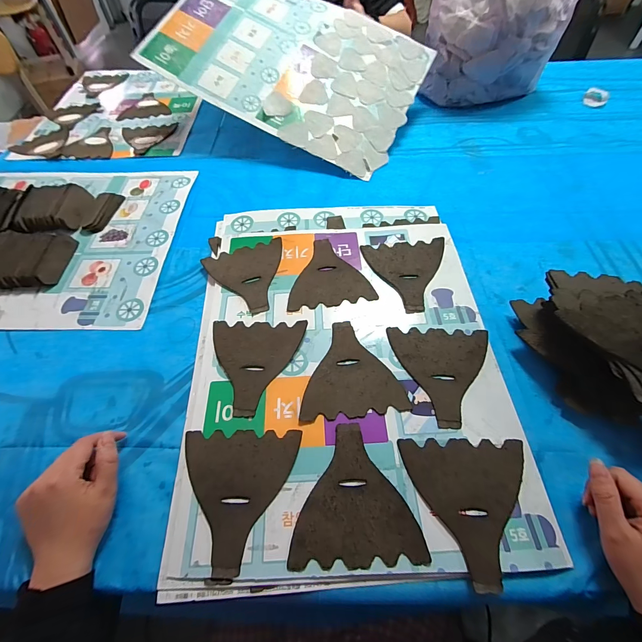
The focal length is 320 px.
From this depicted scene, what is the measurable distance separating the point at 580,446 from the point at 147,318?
22.84 inches

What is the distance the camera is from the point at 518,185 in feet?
1.963

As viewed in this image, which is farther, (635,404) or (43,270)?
(43,270)

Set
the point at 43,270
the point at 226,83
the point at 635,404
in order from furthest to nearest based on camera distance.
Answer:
the point at 226,83 → the point at 43,270 → the point at 635,404

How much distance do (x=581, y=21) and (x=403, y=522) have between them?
6.374ft

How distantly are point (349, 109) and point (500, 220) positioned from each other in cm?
37.6

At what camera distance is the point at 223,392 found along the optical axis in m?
0.398

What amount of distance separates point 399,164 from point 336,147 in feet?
0.439

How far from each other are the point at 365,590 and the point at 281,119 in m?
0.751

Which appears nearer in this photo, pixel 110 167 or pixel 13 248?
pixel 13 248

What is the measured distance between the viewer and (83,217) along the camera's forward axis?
57.4 centimetres

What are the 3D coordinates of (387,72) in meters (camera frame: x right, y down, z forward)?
(0.142, -0.532, 0.677)

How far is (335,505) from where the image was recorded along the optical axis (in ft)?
1.070

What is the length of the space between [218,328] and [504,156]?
25.86 inches

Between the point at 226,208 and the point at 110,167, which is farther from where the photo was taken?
the point at 110,167

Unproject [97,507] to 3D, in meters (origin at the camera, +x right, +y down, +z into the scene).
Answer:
(-0.216, 0.180, 0.305)

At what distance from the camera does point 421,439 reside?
14.19 inches

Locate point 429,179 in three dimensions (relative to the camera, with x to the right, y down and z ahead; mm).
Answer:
(212, -278, 621)

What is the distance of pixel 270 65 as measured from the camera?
652 millimetres

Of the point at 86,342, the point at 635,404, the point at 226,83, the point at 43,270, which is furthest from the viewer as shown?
the point at 226,83

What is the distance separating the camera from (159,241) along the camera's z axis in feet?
1.795

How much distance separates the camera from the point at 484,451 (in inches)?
13.92

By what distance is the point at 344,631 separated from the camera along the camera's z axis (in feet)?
1.250
